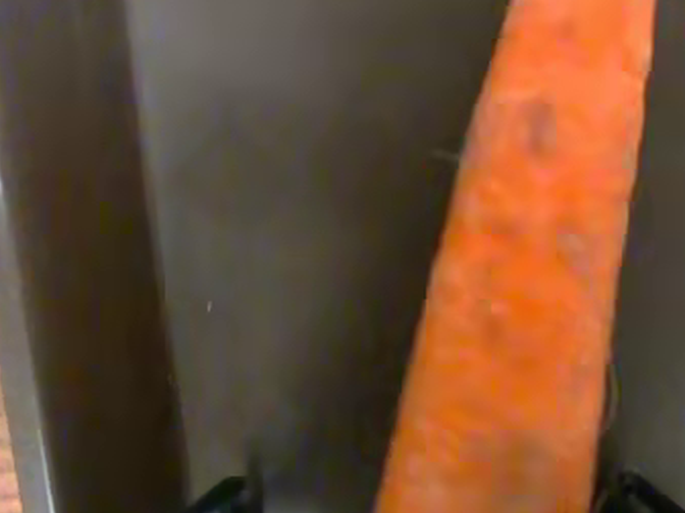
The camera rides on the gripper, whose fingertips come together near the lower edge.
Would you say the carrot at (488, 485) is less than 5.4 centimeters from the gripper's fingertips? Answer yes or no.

yes

